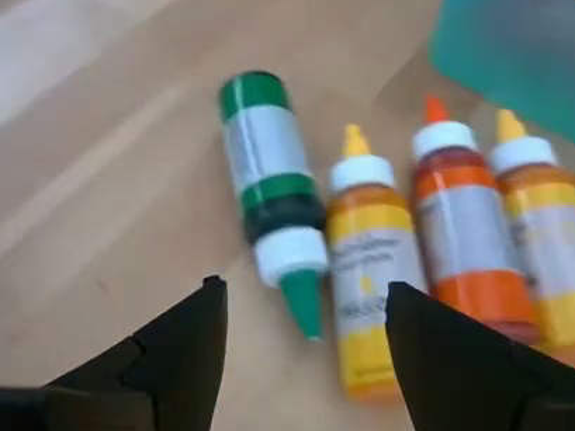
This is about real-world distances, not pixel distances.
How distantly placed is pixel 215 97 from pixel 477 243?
0.501 ft

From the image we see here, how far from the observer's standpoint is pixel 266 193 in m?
0.18

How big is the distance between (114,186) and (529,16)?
0.685 feet

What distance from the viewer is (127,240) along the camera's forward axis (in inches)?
7.93

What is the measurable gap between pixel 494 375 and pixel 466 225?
0.399 feet

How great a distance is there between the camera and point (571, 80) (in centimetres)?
22.4

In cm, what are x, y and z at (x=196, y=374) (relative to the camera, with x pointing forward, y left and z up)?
(7.4, 1.5, -2.6)

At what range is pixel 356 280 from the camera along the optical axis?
0.547 feet

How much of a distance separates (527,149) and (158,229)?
0.17 meters

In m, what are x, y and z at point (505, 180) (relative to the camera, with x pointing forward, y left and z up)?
(0.200, -0.093, 0.015)

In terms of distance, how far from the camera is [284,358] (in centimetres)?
18.2

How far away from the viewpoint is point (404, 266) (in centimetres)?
16.7

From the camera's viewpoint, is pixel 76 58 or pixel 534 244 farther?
pixel 76 58

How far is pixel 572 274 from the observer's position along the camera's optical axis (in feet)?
0.56

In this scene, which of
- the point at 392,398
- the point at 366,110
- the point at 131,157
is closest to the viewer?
the point at 392,398

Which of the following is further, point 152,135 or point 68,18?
point 68,18

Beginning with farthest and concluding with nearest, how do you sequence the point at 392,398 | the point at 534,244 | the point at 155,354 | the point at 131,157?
the point at 131,157, the point at 534,244, the point at 392,398, the point at 155,354

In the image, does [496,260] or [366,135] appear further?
[366,135]

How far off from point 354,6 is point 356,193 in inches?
6.68

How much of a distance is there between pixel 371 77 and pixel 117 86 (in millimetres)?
143

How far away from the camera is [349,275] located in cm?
16.9

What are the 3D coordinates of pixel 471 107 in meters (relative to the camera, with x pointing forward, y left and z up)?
(0.257, -0.101, 0.060)

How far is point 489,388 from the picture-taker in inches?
2.59
